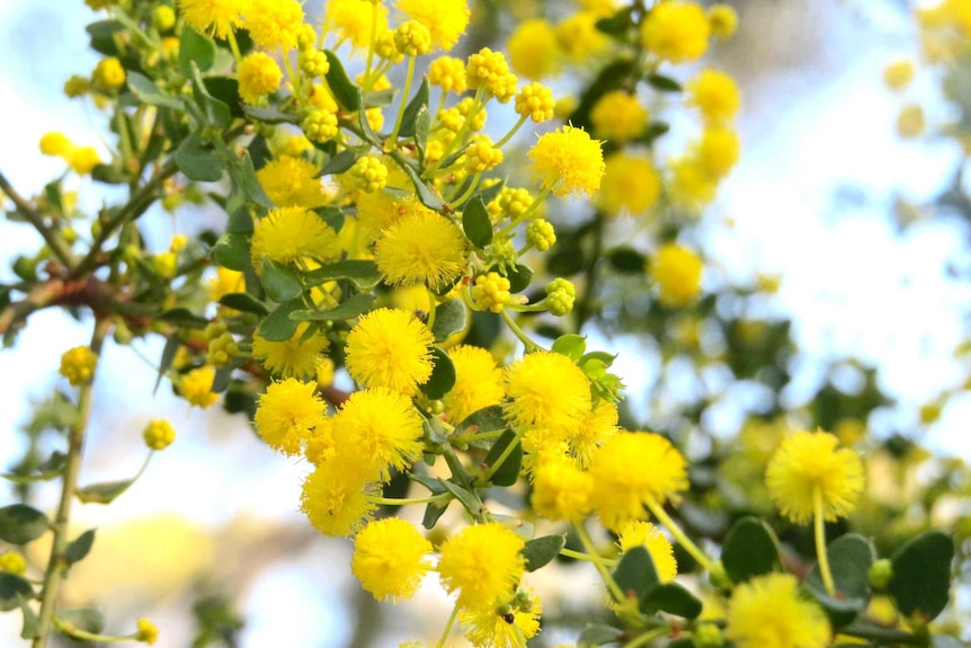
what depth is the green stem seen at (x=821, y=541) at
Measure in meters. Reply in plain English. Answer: The green stem seen at (x=821, y=541) sits 0.16 meters from the camera.
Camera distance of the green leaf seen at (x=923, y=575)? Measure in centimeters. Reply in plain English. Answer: The distance between the lens and the green leaf seen at (x=923, y=575) is 16 centimeters.
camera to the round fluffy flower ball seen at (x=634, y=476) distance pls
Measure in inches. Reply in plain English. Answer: The distance between the lens and the round fluffy flower ball seen at (x=634, y=476) is 6 inches.
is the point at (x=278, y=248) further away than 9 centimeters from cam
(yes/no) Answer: yes
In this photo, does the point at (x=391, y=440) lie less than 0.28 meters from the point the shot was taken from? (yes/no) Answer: yes
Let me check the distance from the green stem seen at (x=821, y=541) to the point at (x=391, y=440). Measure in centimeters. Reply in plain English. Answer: The Euclidean distance from the green stem seen at (x=821, y=541) to the point at (x=391, y=440) measures 5 centimeters.
